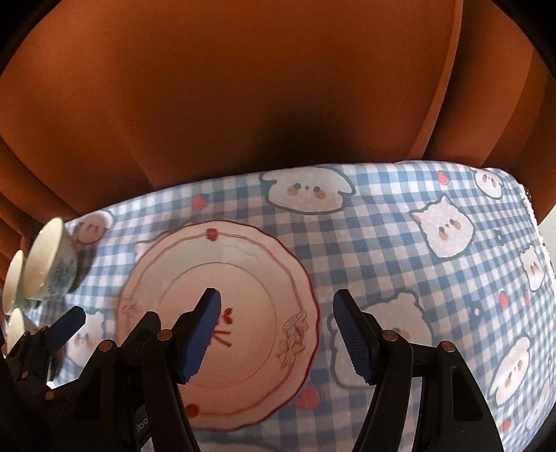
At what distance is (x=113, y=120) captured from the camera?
0.516 feet

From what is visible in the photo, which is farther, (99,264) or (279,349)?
(99,264)

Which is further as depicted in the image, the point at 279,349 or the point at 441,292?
the point at 441,292

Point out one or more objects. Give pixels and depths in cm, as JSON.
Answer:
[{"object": "tablecloth", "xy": [434, 278], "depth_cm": 17.4}]

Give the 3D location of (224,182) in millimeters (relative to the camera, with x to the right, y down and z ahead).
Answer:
(-63, -69, 250)

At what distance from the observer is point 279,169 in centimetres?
25.2

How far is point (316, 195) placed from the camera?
0.781 feet

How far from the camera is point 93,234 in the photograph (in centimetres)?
24.4

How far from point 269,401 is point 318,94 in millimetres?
267

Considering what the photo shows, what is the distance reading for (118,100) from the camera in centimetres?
13.9

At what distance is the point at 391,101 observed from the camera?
6.80 inches

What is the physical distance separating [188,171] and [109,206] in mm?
159

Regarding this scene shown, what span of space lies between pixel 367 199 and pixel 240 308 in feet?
0.598

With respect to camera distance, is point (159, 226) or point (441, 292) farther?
point (159, 226)

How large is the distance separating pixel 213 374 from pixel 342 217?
19.7 centimetres

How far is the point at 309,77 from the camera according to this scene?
160 mm

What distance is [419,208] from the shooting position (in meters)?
0.220

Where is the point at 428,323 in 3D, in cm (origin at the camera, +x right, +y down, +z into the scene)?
(14.3, 8.0, 15.3)
